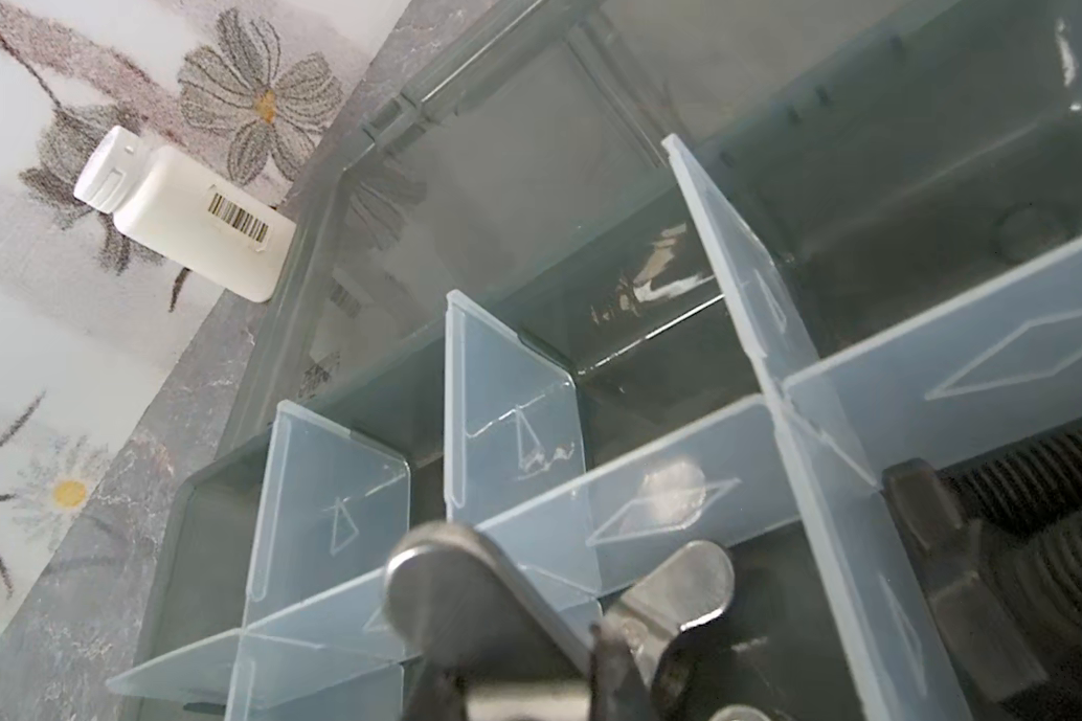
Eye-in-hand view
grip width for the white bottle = 4.8cm.
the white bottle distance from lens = 35.9cm.
